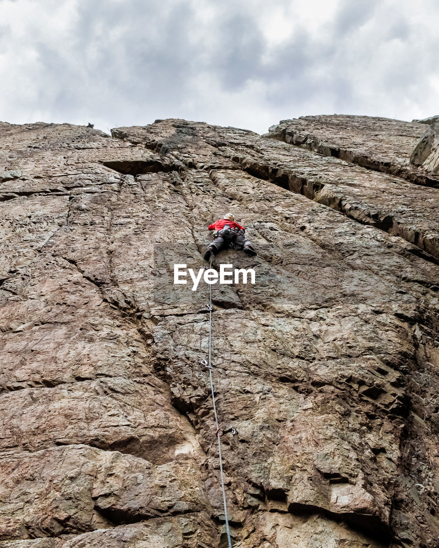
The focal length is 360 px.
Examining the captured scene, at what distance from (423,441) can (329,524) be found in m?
1.45

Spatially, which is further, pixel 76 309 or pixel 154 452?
pixel 76 309

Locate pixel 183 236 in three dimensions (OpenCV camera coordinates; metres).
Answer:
(-0.70, -0.74, 7.04)

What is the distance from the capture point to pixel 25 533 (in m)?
2.84

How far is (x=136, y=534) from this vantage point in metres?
2.84

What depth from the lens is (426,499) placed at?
322 cm

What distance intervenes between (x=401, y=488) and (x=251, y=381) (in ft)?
5.57

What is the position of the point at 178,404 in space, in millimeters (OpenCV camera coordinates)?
(-464, 1470, 4070)

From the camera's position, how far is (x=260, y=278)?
233 inches

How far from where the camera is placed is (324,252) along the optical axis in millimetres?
6531

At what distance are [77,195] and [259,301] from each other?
5.31m

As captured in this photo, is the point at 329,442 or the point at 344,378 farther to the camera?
the point at 344,378

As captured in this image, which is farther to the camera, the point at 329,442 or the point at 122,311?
the point at 122,311

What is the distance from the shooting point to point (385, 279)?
573cm

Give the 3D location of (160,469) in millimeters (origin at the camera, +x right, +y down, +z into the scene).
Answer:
(-548, 1822, 3369)

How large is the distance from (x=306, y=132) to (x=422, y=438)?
1120 cm

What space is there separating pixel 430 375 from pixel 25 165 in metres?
10.2

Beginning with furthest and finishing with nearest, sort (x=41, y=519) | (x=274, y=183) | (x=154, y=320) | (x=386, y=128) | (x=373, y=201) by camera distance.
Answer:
(x=386, y=128) > (x=274, y=183) > (x=373, y=201) > (x=154, y=320) > (x=41, y=519)

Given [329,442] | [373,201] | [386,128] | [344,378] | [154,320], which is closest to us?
[329,442]

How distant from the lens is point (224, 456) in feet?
11.4

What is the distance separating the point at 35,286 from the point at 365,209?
6.34m

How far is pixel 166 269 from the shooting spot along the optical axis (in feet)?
19.8

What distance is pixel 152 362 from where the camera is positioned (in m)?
4.48
